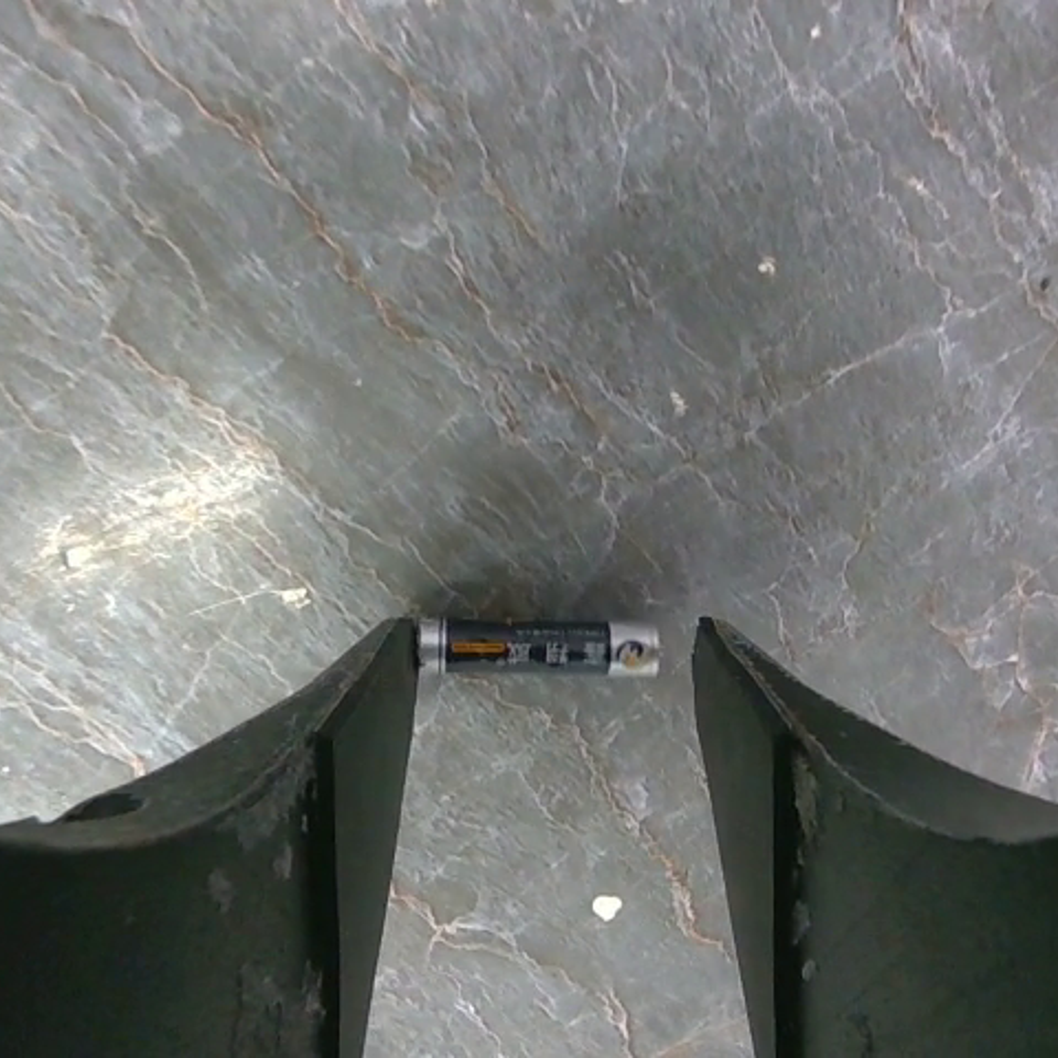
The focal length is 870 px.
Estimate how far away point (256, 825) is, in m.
0.072
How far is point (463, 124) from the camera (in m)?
0.124
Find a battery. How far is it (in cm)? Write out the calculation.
Position in the image: (576, 649)
Opposite edges: (419, 646), (659, 649)
Size in the image = sqrt((659 - 419)**2 + (649 - 646)**2) = 240 px
Actual size ~ 4.2 cm
Distance from the camera = focal length * actual size / size in the image = 870 * 4.2 / 240 = 15.2 cm
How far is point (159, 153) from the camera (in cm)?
11.9
